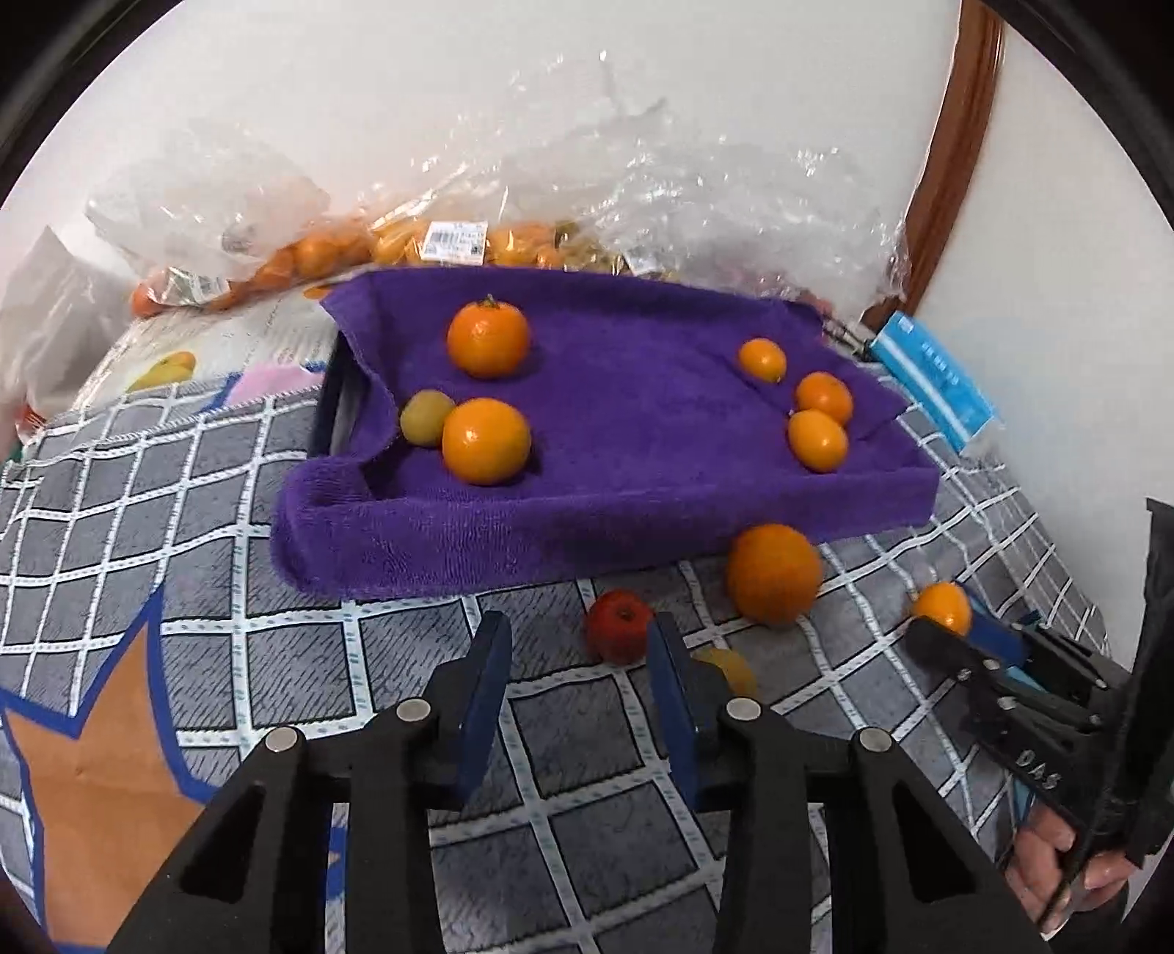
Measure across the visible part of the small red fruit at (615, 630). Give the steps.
Physical size ≈ 2.4 cm
Opposite edges: (608, 662), (625, 589)
Apparent size = √((625 − 608)² + (662 − 589)²) = 75 px
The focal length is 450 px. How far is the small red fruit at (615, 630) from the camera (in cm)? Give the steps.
Distance from the camera = focal length × physical size ÷ apparent size = 450 × 2.4 ÷ 75 = 14.4 cm
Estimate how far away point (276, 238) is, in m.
0.228
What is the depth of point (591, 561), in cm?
15.2
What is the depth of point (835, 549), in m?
0.203
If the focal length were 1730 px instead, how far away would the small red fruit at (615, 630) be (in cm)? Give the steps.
Distance from the camera = focal length × physical size ÷ apparent size = 1730 × 2.4 ÷ 75 = 55.4 cm
